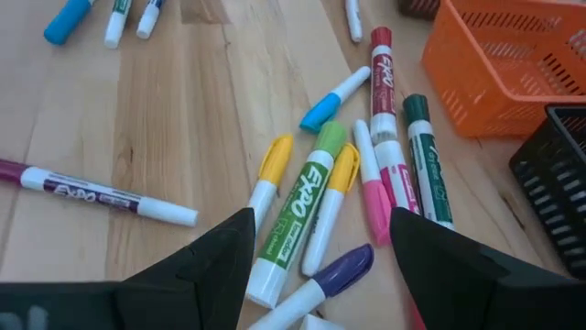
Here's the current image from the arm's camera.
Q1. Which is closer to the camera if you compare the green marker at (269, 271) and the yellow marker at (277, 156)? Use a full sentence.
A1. Measured from the camera, the closer of the green marker at (269, 271) and the yellow marker at (277, 156) is the green marker.

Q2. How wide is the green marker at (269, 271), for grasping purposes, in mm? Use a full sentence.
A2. For the green marker at (269, 271), the width is 17 mm.

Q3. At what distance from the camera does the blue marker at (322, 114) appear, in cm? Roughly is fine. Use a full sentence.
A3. The blue marker at (322, 114) appears at a camera distance of 21 cm.

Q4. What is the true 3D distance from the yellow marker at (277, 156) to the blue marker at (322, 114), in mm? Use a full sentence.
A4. The distance separating the yellow marker at (277, 156) and the blue marker at (322, 114) is roughly 48 mm.

